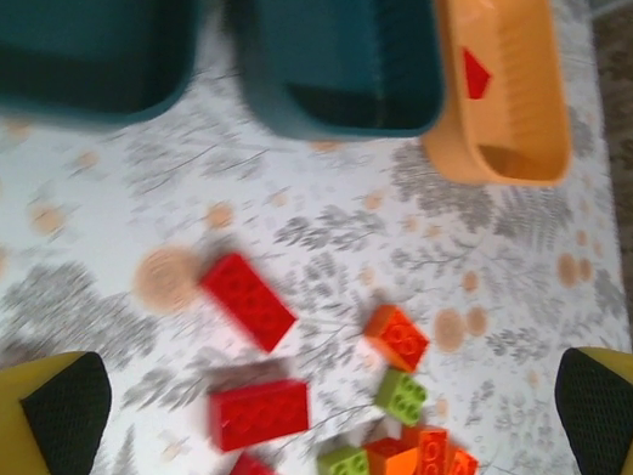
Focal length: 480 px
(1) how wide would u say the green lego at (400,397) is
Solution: 3.6 centimetres
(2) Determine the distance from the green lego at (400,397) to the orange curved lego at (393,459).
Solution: 4.3 centimetres
